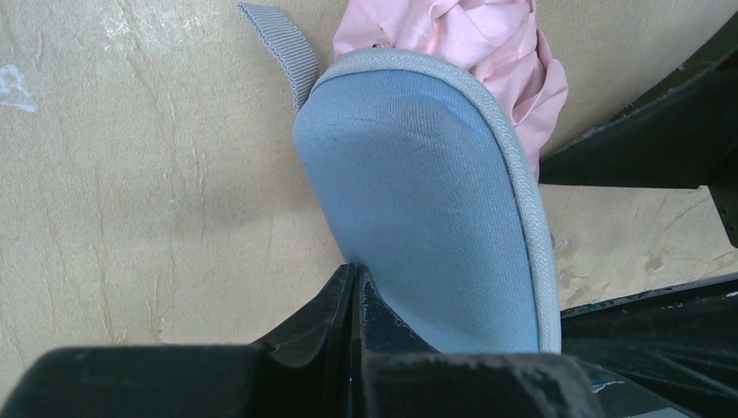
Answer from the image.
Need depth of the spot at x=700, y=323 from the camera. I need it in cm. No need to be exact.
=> 11
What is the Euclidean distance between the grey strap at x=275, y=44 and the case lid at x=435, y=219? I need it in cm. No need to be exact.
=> 9
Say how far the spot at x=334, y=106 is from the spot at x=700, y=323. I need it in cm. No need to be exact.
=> 12
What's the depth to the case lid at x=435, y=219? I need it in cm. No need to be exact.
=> 12
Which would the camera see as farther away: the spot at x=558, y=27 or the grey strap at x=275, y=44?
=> spot at x=558, y=27
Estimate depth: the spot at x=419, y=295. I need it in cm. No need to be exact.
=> 13
